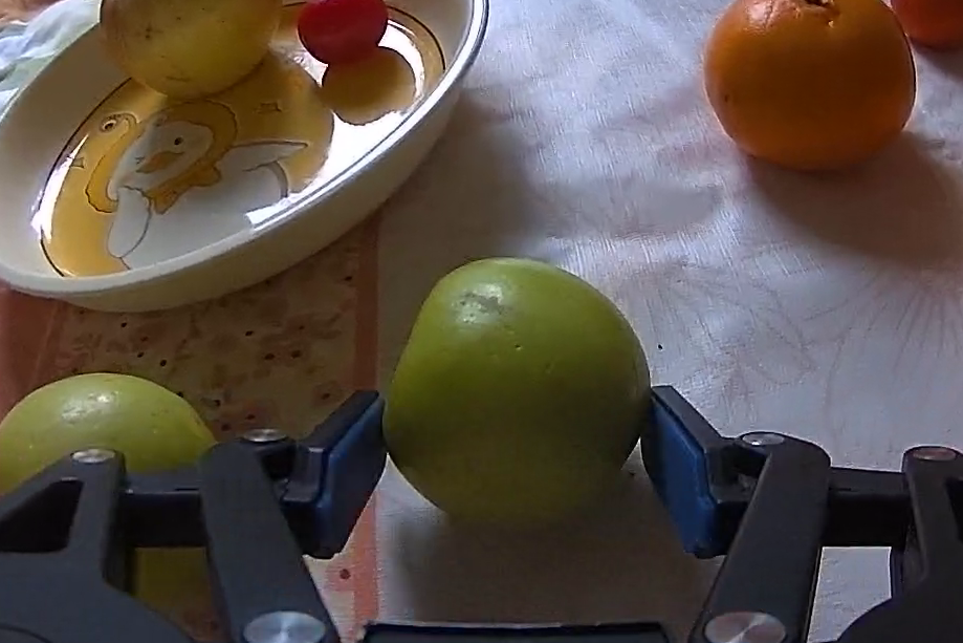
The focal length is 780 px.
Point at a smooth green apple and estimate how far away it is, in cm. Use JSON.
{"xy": [517, 398], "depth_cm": 12.5}
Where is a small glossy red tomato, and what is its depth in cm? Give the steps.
Location: (342, 23)
Endpoints: (298, 35), (387, 11)
Span in pixels = √((387 − 298)² + (35 − 11)²) = 92 px
Actual span ≈ 3.4 cm
Depth = focal length × actual span ÷ span in pixels = 780 × 3.4 ÷ 92 = 28.8 cm
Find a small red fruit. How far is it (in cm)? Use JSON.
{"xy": [941, 4], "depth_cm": 23.3}
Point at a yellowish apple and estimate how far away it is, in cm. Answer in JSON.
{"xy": [191, 14], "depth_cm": 24.8}
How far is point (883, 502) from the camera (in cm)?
9.0
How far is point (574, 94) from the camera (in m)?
0.25
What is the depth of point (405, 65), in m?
0.27
